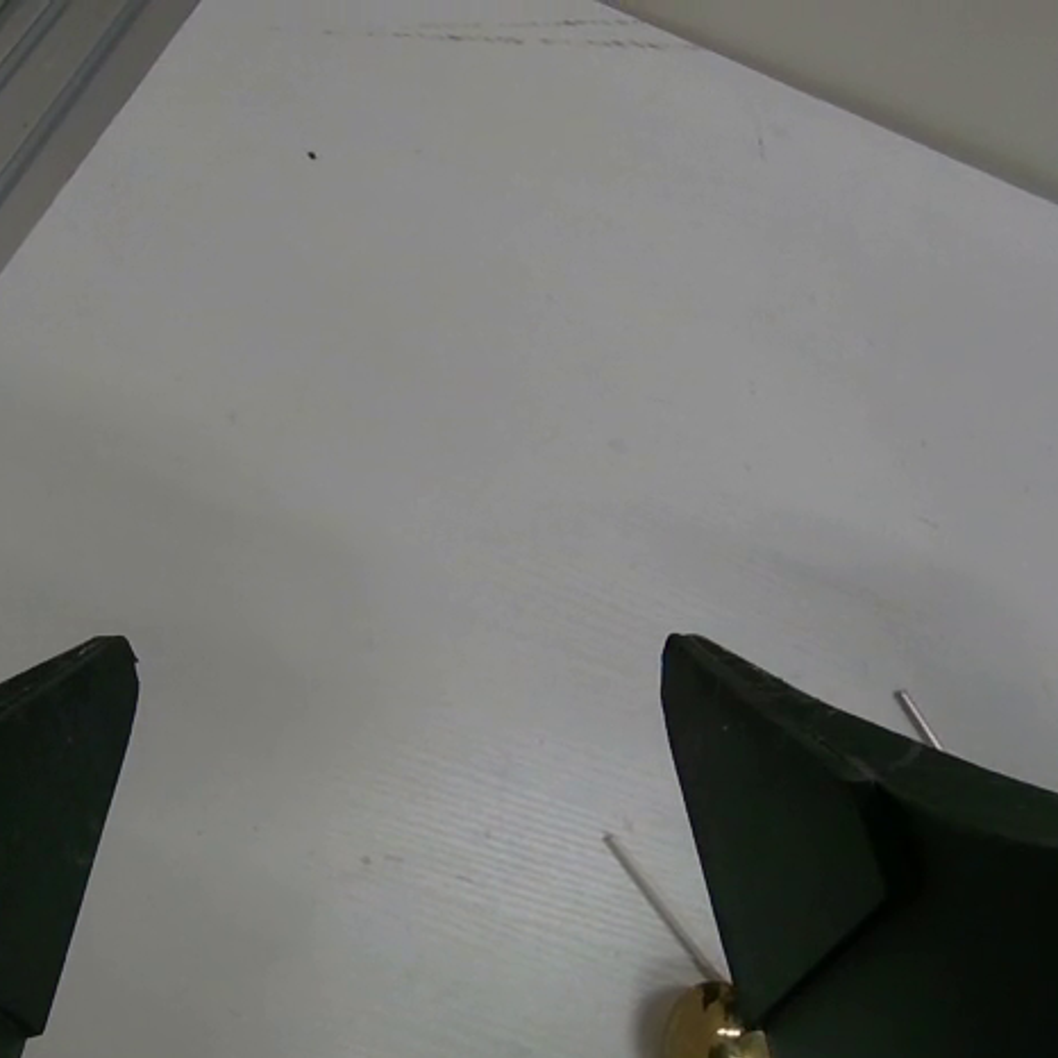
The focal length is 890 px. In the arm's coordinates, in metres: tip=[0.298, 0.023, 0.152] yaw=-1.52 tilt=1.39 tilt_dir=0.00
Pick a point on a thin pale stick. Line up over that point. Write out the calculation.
Thin pale stick: at (652, 895)
Where the gripper would land: (295, 827)
Offset right in the picture ≈ 0.118 m
Offset up in the picture ≈ -0.017 m
Picture right, in the arm's axes = (cos(yaw), sin(yaw)) = (cos(-1.52), sin(-1.52)) = (0.051, -0.999)
Picture up, in the arm's axes = (-sin(yaw), cos(yaw)) = (0.999, 0.051)
Move = offset right × picture right + offset up × picture up = 0.118 × (0.051, -0.999) + (-0.017) × (0.999, 0.051) = (-0.011, -0.119) m
New position = tip + move = (0.298, 0.023) + (-0.011, -0.119) = (0.287, -0.096) m
Length of the move = √((-0.011)² + (-0.119)²) = 0.120 m
Lined up already (within 0.02 m)? 0.120 ≥ 0.02, so no
